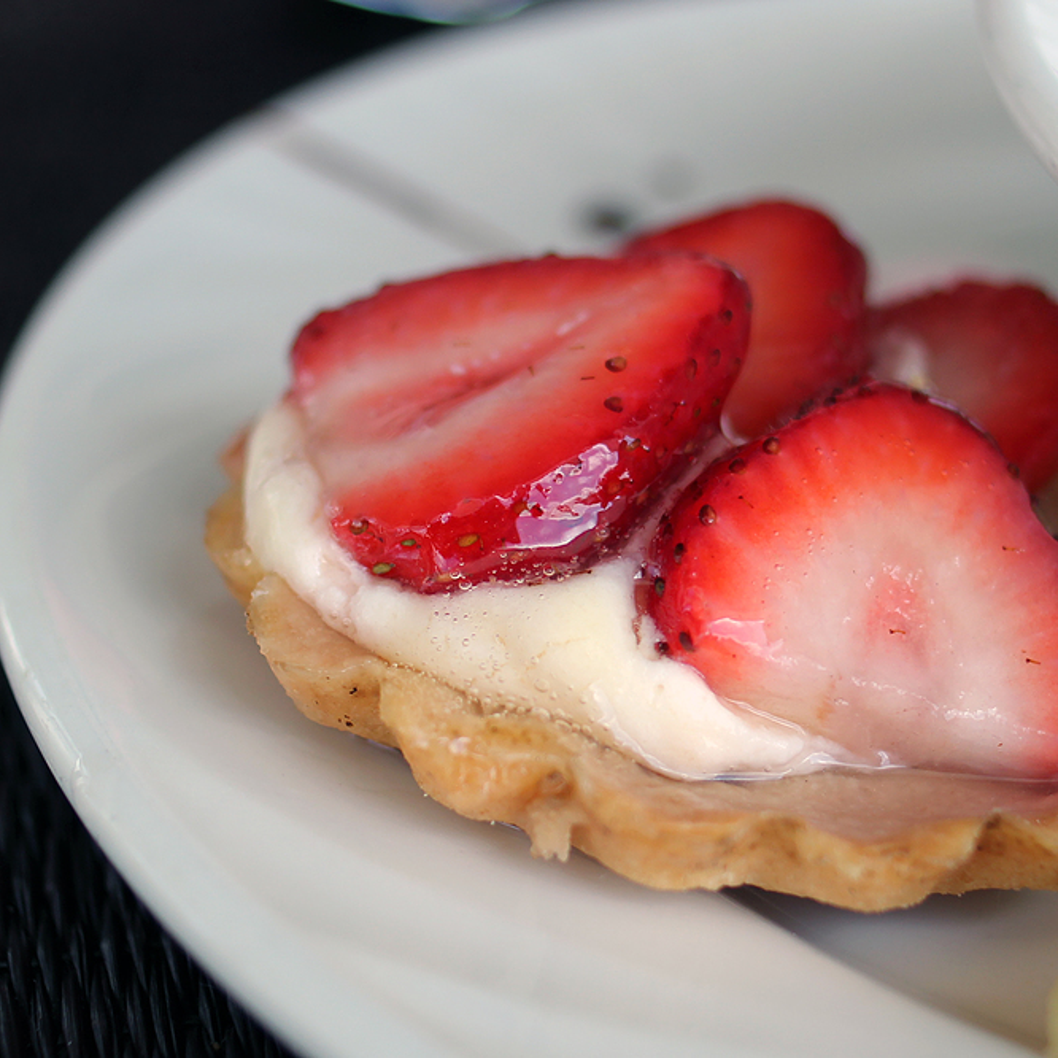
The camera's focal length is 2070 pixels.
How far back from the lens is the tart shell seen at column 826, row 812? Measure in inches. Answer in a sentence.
Along the camera's viewing axis, the tart shell seen at column 826, row 812 is 5.6 in out.

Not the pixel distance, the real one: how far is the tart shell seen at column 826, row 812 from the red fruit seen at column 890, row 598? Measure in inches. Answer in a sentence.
The segment joining the tart shell seen at column 826, row 812 and the red fruit seen at column 890, row 598 has a length of 0.6 in.

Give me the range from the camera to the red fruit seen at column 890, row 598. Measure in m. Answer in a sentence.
The camera is separated from the red fruit seen at column 890, row 598 by 0.147 m.

